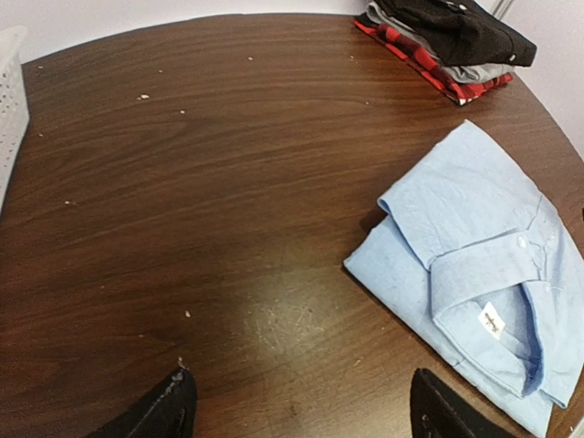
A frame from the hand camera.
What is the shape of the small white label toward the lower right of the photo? The small white label is roughly rectangular.
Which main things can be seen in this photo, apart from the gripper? Folded light blue shirt, stack of folded cloth, part of a white basket, brown wooden table
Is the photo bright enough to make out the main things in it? Yes, the lighting is bright enough to see the main things clearly.
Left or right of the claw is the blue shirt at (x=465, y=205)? Right.
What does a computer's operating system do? It manages the computer's hardware and lets other programs run.
